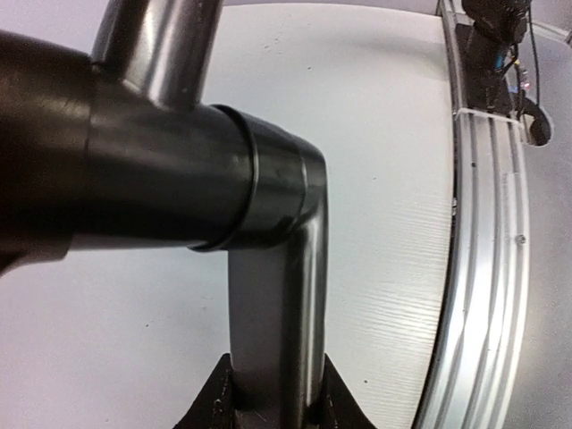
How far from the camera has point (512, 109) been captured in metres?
0.322

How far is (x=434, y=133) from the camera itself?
1.135 feet

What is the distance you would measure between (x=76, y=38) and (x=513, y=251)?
88.3cm

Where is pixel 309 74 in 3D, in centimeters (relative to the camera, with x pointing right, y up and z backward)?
(4.7, 20.0, -42.2)

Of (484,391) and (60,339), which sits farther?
(60,339)

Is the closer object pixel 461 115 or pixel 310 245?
pixel 310 245

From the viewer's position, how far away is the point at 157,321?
1.044ft

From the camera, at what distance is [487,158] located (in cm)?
30.8

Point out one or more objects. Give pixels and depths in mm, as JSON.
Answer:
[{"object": "slim black L-shaped pipe", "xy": [277, 304], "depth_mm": 66}, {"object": "silver aluminium rail", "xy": [487, 295], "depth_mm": 252}]

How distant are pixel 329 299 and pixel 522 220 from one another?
241 mm

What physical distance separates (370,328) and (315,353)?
0.238 m

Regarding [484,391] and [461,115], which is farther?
[461,115]

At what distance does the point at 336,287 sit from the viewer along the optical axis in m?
0.298

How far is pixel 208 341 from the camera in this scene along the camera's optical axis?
0.299 m

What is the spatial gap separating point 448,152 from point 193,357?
15.03 inches

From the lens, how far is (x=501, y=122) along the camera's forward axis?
32.1cm

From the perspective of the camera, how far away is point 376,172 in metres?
0.340

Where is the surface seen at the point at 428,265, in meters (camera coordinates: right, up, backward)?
(0.156, -0.059, -0.287)
